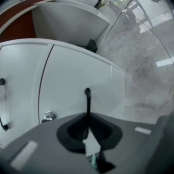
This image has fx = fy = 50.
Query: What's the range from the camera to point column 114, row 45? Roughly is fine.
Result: 0.26 m
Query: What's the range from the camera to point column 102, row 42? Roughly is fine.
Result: 0.36 m
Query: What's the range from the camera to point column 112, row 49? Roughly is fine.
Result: 0.27 m
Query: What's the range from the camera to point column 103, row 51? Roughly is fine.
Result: 0.34 m
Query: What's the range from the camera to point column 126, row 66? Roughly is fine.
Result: 0.19 m
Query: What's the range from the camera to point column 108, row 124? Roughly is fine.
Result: 0.06 m
